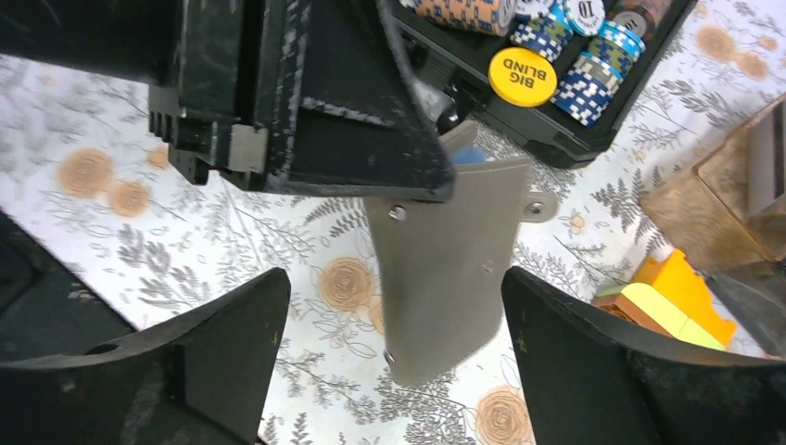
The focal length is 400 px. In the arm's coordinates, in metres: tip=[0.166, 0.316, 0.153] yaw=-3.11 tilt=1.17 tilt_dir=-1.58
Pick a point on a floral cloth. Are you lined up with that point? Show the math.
Floral cloth: at (162, 240)
Where the gripper would land if lowered straight down: (392, 282)
Offset right in the picture ≈ -0.159 m
Offset up in the picture ≈ 0.050 m
Picture right, in the arm's axes = (cos(yaw), sin(yaw)) = (cos(-3.11), sin(-3.11)) = (-1.000, -0.032)
Picture up, in the arm's axes = (-sin(yaw), cos(yaw)) = (0.032, -1.000)
Move = offset right · picture right + offset up · picture up = -0.159 · (-1.000, -0.032) + 0.050 · (0.032, -1.000) = (0.161, -0.045) m
Target = tip + move = (0.166, 0.316) + (0.161, -0.045) = (0.327, 0.271) m
Distance to move = √(0.161² + (-0.045)²) = 0.167 m
Lined up (within 0.02 m)? 0.167 ≥ 0.02, so no
